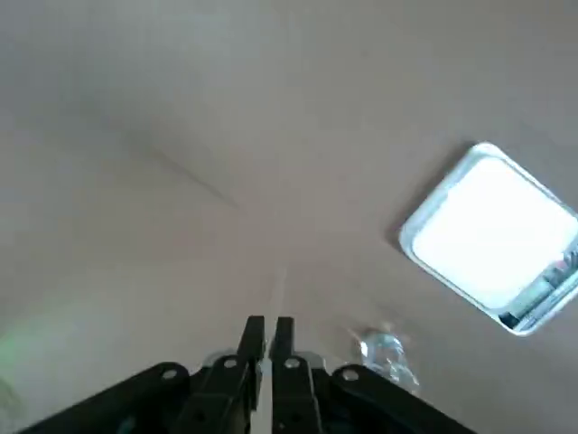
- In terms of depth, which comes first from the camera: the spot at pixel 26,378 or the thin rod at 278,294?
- the thin rod at 278,294
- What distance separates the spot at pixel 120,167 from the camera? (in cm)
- 43.1 cm
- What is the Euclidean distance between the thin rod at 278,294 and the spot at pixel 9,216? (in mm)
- 371 mm
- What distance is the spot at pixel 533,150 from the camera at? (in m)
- 0.385 m
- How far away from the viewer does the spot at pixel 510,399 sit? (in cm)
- 46.0 cm
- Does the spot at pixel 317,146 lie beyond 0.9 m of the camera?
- no
